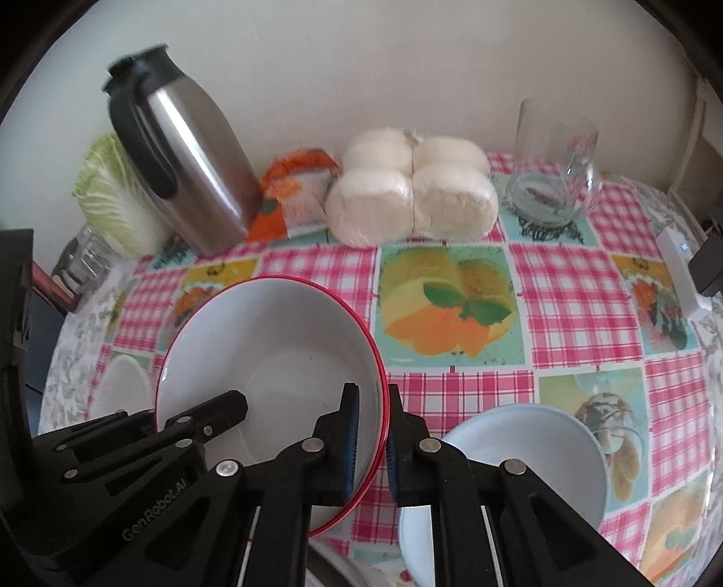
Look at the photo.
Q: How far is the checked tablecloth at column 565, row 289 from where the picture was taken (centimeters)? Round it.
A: 19 centimeters
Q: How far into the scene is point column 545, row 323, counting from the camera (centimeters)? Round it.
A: 18 centimeters
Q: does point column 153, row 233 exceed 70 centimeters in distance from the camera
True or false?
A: false
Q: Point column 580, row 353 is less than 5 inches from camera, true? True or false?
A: false
